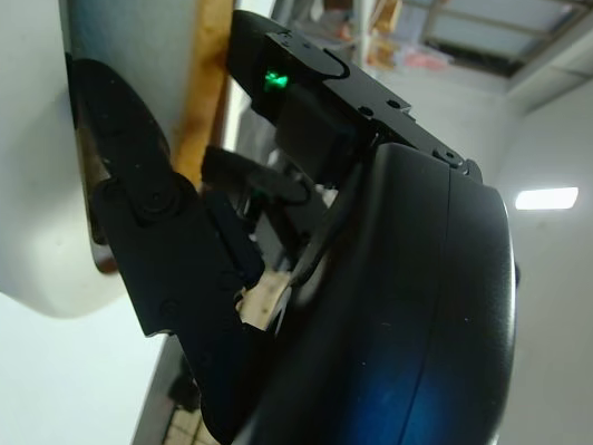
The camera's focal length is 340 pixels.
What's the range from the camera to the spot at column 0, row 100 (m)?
0.069
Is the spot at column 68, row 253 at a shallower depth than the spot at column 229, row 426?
no
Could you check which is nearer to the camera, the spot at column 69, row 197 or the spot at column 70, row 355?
spot at column 69, row 197
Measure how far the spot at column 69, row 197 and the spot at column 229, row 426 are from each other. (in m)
0.074
